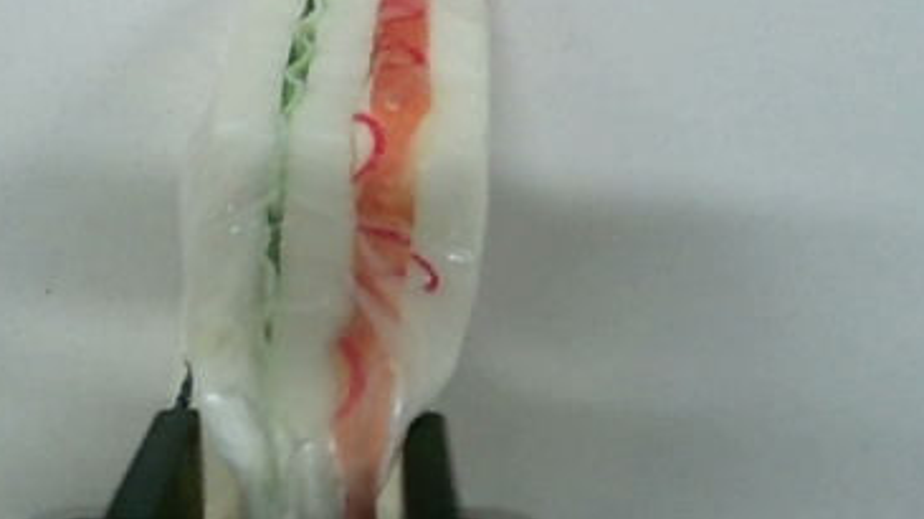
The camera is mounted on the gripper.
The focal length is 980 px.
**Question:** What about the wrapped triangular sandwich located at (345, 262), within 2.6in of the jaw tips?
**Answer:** yes

